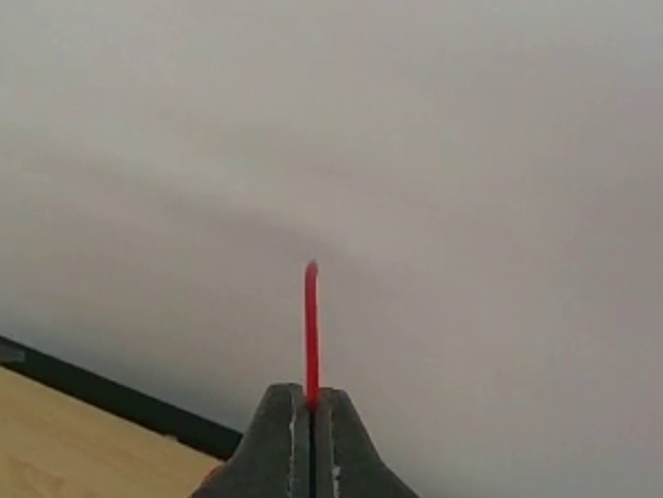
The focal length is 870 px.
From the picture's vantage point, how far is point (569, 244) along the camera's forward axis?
0.448 m

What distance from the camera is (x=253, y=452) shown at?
0.107 metres

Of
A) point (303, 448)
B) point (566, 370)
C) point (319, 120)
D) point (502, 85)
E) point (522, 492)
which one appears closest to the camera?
point (303, 448)

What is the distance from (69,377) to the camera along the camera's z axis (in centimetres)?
73.1

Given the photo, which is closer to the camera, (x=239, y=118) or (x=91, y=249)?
(x=239, y=118)

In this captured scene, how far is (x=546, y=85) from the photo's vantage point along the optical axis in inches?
15.48

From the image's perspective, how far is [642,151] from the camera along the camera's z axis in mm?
397

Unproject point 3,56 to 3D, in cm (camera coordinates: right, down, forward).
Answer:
(-19.4, -11.3, 52.1)

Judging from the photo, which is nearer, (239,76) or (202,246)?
(239,76)

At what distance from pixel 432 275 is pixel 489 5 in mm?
173

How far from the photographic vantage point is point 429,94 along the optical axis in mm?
421

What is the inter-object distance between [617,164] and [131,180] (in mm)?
296

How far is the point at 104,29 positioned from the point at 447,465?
1.244 ft

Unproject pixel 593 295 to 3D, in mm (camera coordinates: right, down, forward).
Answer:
(141, 25, 465)

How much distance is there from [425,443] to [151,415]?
0.234 meters

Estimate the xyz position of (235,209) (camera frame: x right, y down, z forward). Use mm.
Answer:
(-58, -24, 531)

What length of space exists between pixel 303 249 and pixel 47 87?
180 millimetres

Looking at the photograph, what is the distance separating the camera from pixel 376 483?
0.098 metres

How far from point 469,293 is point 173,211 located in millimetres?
195

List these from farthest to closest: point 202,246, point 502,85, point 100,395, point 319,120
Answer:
point 100,395, point 202,246, point 319,120, point 502,85

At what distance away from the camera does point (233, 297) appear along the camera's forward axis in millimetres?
593

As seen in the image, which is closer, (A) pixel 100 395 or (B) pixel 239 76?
(B) pixel 239 76

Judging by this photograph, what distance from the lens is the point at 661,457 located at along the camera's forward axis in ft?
1.747
